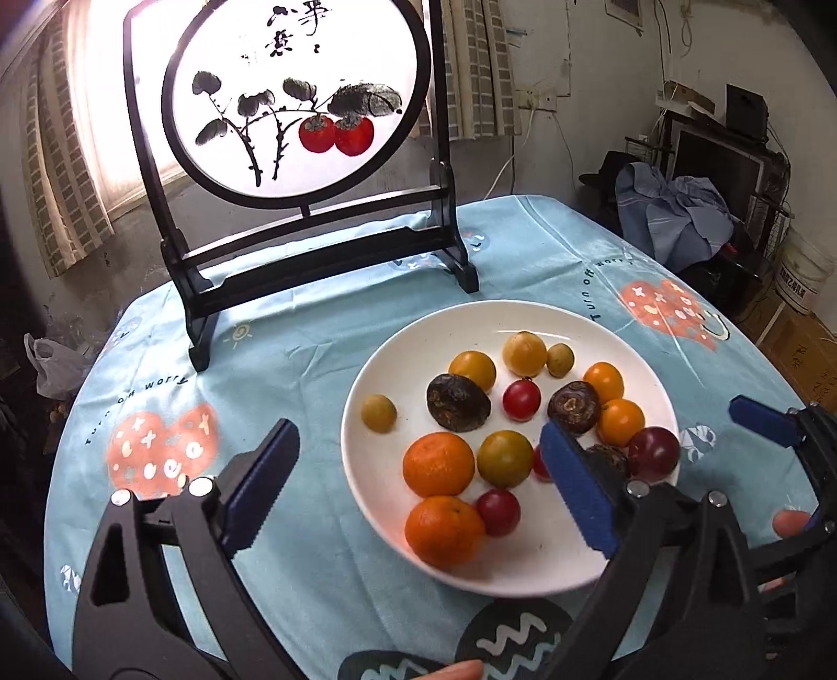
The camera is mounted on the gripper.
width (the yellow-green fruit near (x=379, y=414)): 0.027 metres
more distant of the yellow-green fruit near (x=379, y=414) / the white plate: The yellow-green fruit
